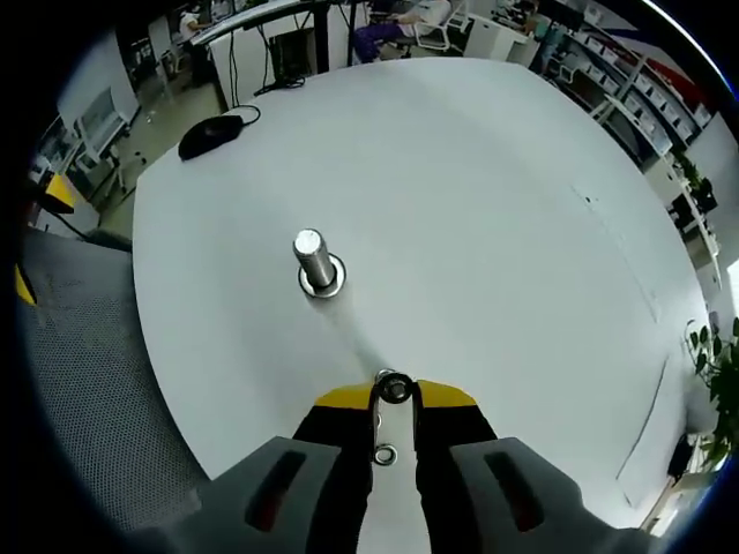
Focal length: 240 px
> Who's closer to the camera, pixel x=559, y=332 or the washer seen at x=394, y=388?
the washer seen at x=394, y=388
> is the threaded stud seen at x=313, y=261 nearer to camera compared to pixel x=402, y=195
yes
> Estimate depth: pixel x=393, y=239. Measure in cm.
~21.1 cm
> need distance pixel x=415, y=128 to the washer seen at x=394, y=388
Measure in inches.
~11.8 in
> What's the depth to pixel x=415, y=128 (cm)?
~27.7 cm
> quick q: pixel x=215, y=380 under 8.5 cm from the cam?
no
